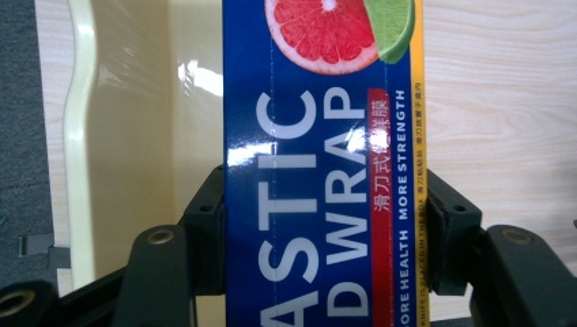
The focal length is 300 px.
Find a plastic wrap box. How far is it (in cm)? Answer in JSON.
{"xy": [320, 169], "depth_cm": 7.8}
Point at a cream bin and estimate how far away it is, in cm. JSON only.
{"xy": [128, 136], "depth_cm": 18.4}
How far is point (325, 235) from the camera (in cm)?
7.8
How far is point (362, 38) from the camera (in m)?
0.079
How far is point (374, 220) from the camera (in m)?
0.078
